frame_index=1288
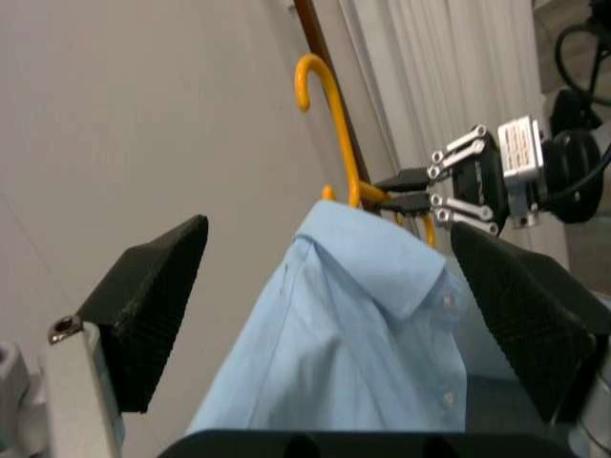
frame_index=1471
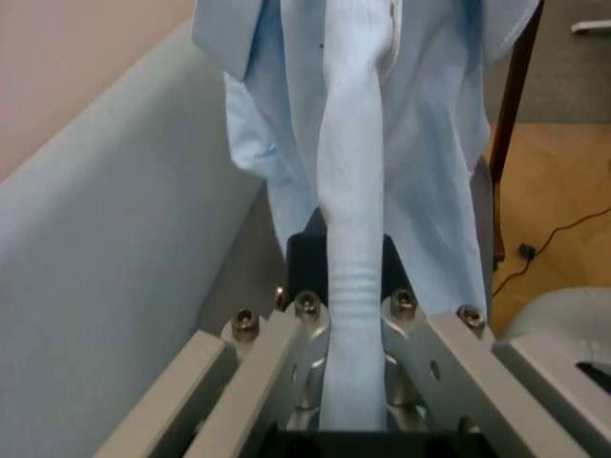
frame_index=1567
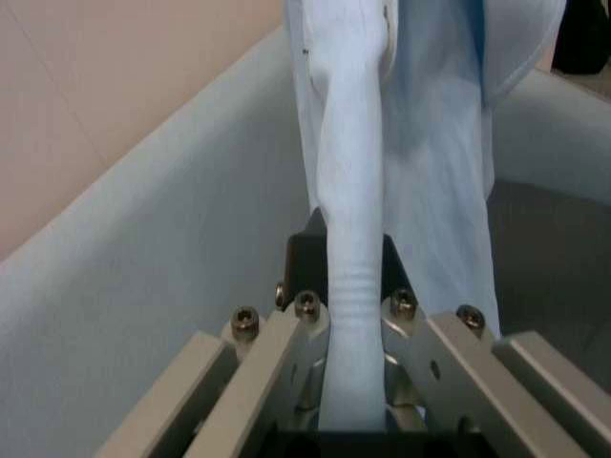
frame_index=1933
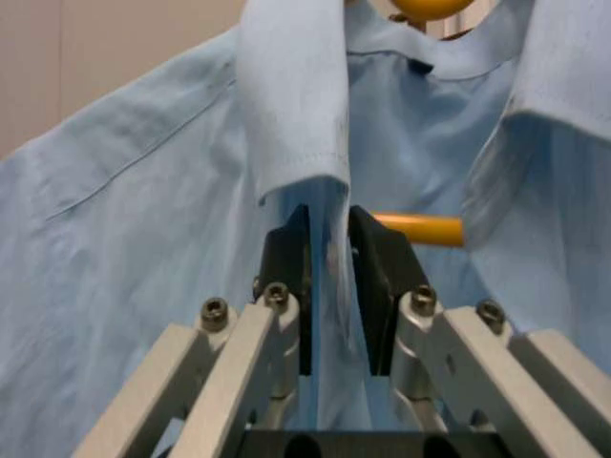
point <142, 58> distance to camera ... 497 millimetres
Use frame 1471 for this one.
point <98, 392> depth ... 552 millimetres
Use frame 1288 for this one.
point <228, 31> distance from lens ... 787 millimetres
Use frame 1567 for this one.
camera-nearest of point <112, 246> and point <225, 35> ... point <112, 246>
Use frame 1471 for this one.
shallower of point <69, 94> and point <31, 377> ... point <31, 377>
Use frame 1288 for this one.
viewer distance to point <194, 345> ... 670 millimetres
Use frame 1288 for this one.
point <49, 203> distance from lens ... 507 millimetres
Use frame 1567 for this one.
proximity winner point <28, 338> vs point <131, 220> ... point <28, 338>
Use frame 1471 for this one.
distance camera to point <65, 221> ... 496 millimetres
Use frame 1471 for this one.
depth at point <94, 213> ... 535 millimetres
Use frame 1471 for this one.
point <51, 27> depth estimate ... 548 millimetres
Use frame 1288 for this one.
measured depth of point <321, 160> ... 979 millimetres
